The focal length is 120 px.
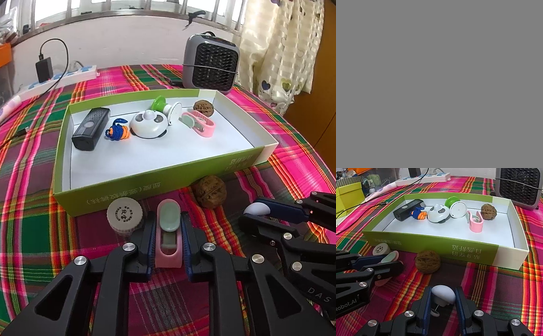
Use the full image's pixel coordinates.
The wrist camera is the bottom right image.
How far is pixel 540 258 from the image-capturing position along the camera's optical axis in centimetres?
13.7

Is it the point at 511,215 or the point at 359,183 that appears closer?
the point at 511,215

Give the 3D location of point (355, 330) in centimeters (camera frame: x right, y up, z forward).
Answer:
(-10.4, -9.4, 10.0)

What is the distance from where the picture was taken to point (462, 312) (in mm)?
78

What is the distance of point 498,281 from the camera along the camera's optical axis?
0.416ft

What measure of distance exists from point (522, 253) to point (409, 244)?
0.14 metres

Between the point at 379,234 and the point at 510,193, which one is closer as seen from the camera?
the point at 379,234

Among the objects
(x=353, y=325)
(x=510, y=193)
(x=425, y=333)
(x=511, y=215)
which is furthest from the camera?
(x=510, y=193)

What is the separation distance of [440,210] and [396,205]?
0.358 ft

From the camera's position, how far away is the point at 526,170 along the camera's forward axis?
0.17 m

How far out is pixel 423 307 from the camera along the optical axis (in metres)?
0.09

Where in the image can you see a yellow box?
(341, 203)

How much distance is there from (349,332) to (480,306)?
6.51 inches

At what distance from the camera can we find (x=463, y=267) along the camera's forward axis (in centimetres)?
14.7

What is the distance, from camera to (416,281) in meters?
0.14

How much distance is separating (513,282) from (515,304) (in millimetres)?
28

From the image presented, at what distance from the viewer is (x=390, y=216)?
239mm

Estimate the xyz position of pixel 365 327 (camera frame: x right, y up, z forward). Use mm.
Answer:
(-47, -47, 56)
